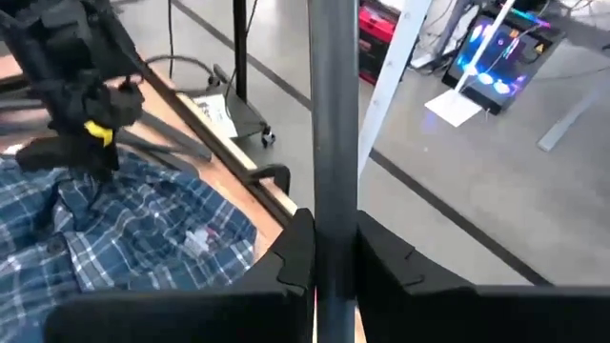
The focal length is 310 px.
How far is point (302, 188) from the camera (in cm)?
144.7
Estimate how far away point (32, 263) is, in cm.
35.8
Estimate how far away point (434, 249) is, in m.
1.326
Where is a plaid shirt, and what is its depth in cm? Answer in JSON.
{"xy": [112, 236], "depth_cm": 41.7}
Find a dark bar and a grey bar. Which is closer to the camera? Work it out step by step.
Dark bar: pixel (240, 15), depth ≈ 122.4 cm
Grey bar: pixel (334, 23), depth ≈ 7.3 cm
Compare the depths: 7.3 < 122.4
Answer: grey bar
